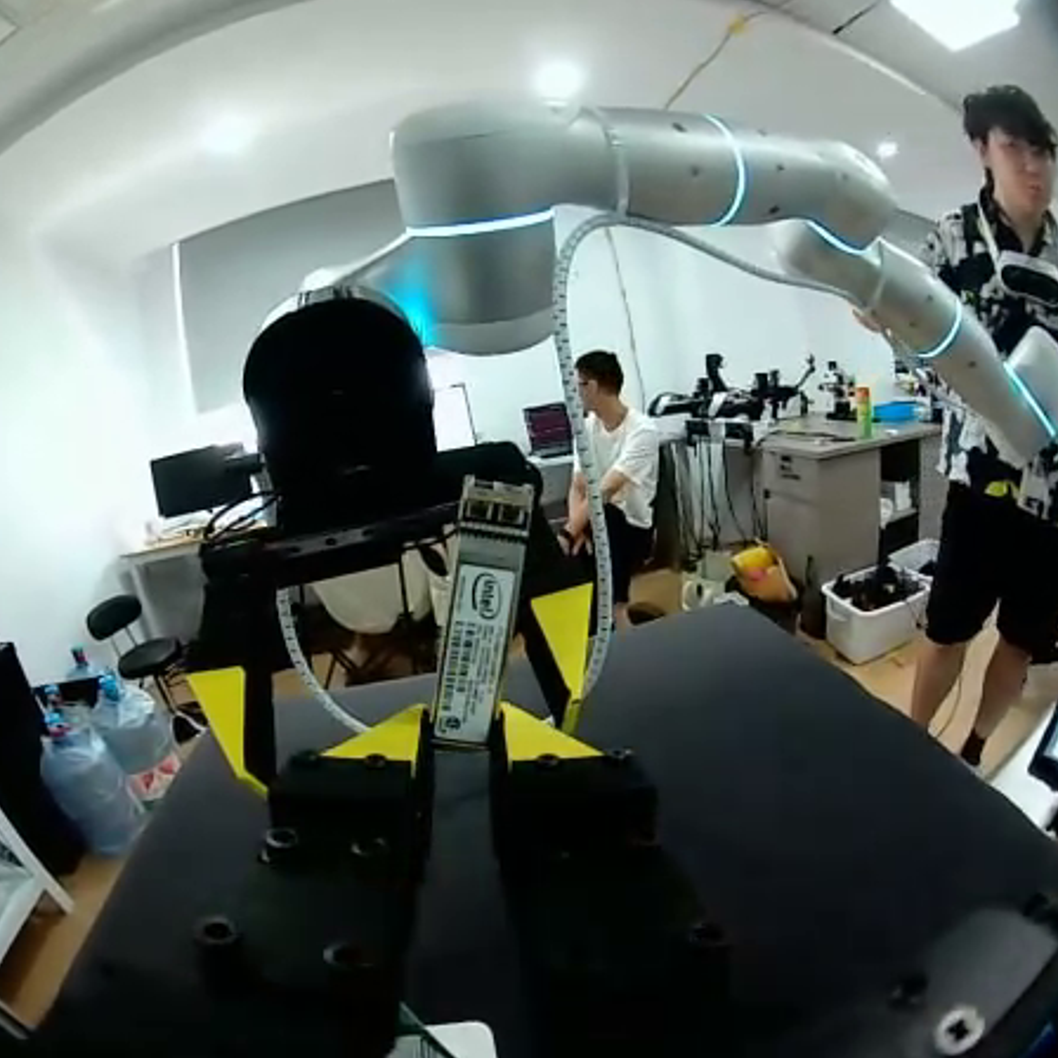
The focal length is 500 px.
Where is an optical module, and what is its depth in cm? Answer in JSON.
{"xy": [478, 612], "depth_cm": 10.0}
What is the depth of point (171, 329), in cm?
257.9
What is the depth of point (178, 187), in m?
1.852
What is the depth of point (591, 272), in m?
2.646
